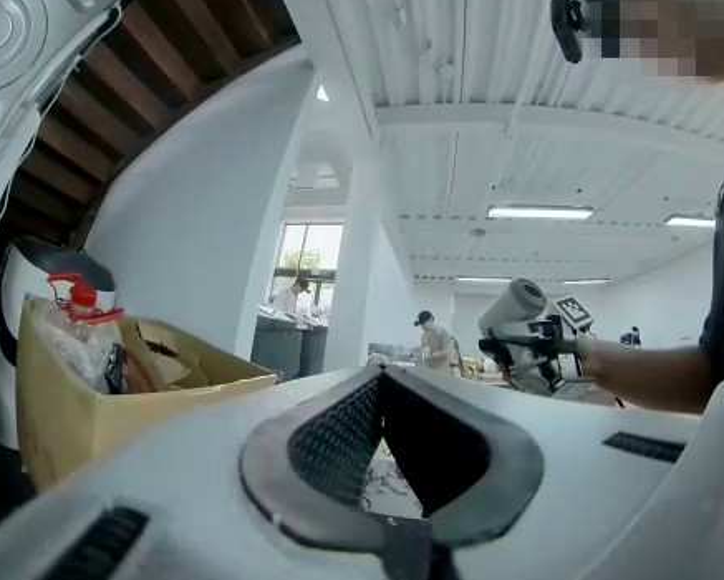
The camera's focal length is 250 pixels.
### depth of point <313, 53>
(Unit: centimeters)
98.3 cm

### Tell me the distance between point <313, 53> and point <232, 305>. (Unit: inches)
53.0 in

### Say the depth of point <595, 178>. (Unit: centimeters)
184.1 cm

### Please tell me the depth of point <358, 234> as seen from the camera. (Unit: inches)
69.6 in

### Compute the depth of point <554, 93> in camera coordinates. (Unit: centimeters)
113.1 cm

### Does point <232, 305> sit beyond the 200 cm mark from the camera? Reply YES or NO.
NO

